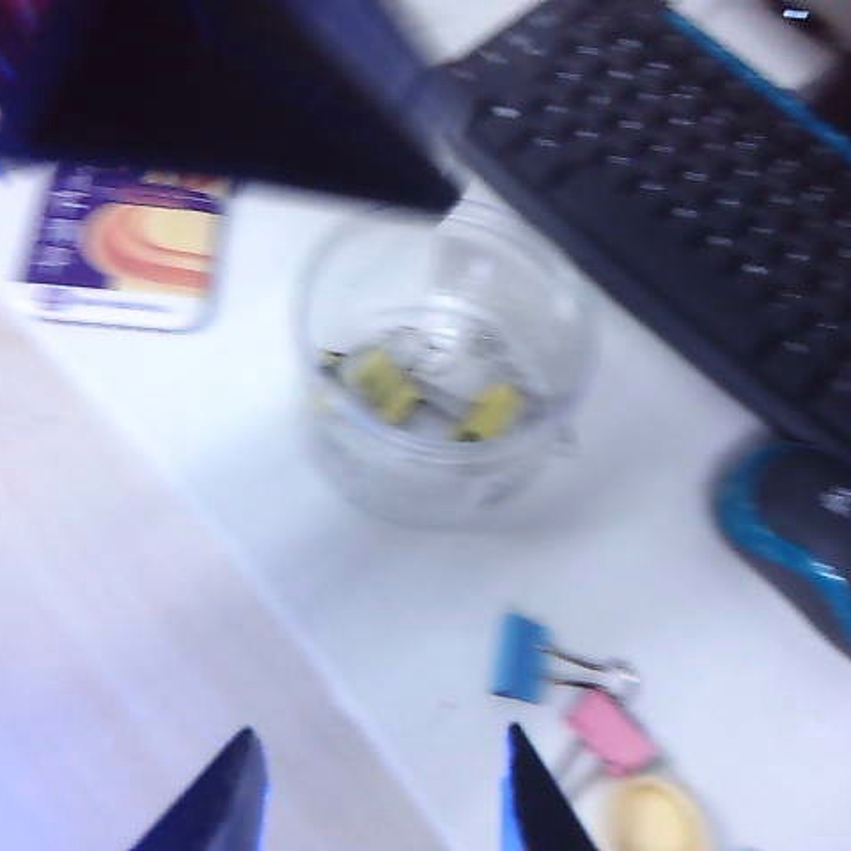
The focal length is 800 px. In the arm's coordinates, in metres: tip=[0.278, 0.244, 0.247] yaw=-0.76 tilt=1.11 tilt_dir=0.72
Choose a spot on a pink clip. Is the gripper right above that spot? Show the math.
Pink clip: at (610, 734)
Where the gripper would land: (334, 846)
Offset right in the image ≈ 0.085 m
Offset up in the image ≈ 0.034 m
Image right, in the arm's axes = (cos(yaw), sin(yaw)) = (cos(-0.76), sin(-0.76)) = (0.725, -0.689)
Image up, in the arm's axes = (-sin(yaw), cos(yaw)) = (0.689, 0.725)
Move = offset right × image right + offset up × image up = 0.085 × (0.725, -0.689) + 0.034 × (0.689, 0.725) = (0.085, -0.034) m
Target = tip + move = (0.278, 0.244) + (0.085, -0.034) = (0.363, 0.210) m
Distance to move = √(0.085² + (-0.034)²) = 0.092 m
Lined up (within 0.02 m)? 0.092 ≥ 0.02, so no
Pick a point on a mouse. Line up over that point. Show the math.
Mouse: at (835, 539)
Where the gripper would land: (334, 846)
Offset right in the image ≈ 0.159 m
Offset up in the image ≈ 0.096 m
Image right, in the arm's axes = (cos(yaw), sin(yaw)) = (cos(-0.76), sin(-0.76)) = (0.725, -0.689)
Image up, in the arm's axes = (-sin(yaw), cos(yaw)) = (0.689, 0.725)
Move = offset right × image right + offset up × image up = 0.159 × (0.725, -0.689) + 0.096 × (0.689, 0.725) = (0.181, -0.040) m
Target = tip + move = (0.278, 0.244) + (0.181, -0.040) = (0.459, 0.204) m
Distance to move = √(0.181² + (-0.040)²) = 0.185 m
Lined up already (within 0.02 m)? 0.185 ≥ 0.02, so no
